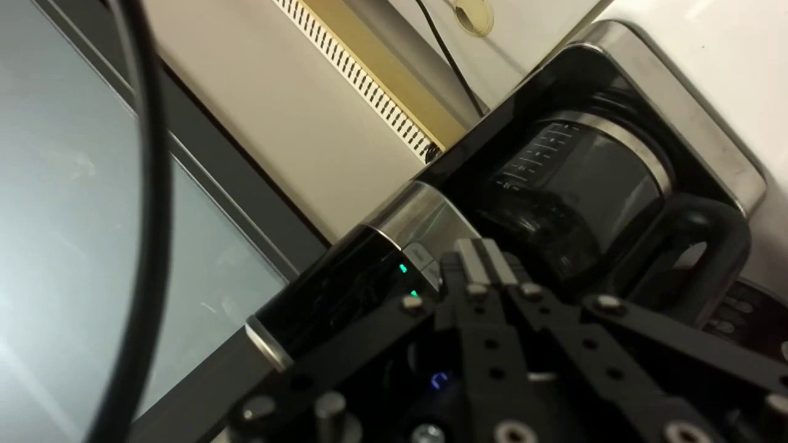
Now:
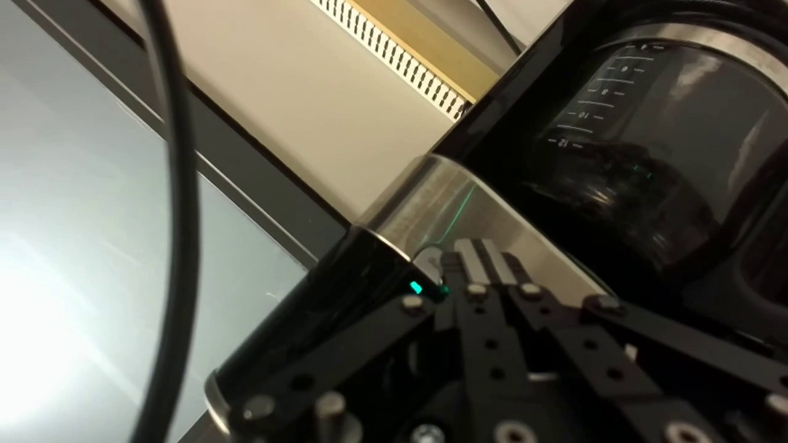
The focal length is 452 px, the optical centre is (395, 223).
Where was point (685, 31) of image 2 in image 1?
[595, 121]
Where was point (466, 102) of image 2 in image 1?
[432, 143]
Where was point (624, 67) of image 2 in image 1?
[552, 139]
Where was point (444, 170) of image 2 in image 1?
[426, 193]
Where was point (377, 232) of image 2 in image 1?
[377, 229]
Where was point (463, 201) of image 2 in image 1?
[436, 215]
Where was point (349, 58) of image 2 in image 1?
[331, 87]
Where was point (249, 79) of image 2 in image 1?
[237, 91]
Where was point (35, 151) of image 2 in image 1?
[9, 125]
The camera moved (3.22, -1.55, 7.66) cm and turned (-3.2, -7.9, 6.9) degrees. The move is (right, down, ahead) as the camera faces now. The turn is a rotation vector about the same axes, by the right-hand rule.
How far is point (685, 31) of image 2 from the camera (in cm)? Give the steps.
Match in image 1: (595, 121)
Lens distortion: small
Without the rotation = (595, 121) rotated by (3.2, 7.9, -6.9) degrees = (662, 56)
Disparity in y = 56 - 31 = 25 px
Pixels from centre = 56 - 223 = -167 px
Depth = (focal length · move down - pixels from centre · move ahead) / disparity = (452 · (-1.55) - (-167) · 7.66) / 25 = (-700.6 - (-1279.22)) / 25 = 578.62 / 25 = 23.1 cm
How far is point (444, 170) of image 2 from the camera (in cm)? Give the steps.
Match in image 1: (426, 193)
Lens distortion: small
Without the rotation = (426, 193) rotated by (3.2, 7.9, -6.9) degrees = (484, 159)
Disparity in x = 484 - 444 = 40 px
Pixels from centre = 484 - 395 = 89 px
Depth = (focal length · move right - pixels from centre · move ahead) / disparity = (452 · 3.22 - 89 · 7.66) / 40 = (1455.44 - 681.74) / 40 = 773.7 / 40 = 19.3 cm
